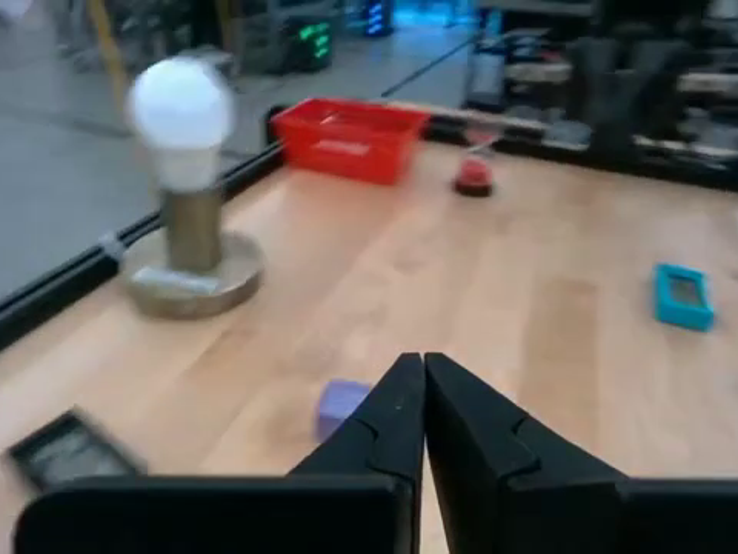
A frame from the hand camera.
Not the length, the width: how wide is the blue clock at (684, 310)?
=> 3.9 centimeters
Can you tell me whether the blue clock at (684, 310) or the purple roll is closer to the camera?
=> the purple roll
